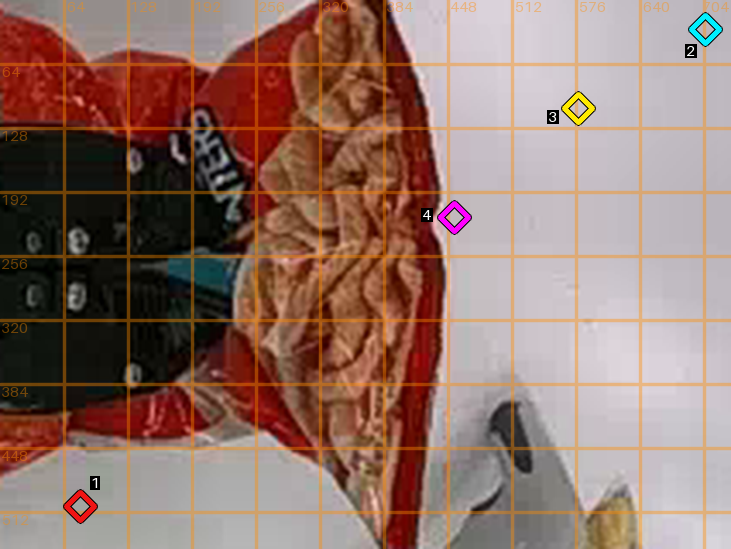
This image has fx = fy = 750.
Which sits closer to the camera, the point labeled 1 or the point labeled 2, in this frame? point labeled 1
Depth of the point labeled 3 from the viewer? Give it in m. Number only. 0.412
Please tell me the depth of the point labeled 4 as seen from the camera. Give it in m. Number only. 0.388
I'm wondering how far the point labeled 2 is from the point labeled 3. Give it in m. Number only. 0.123
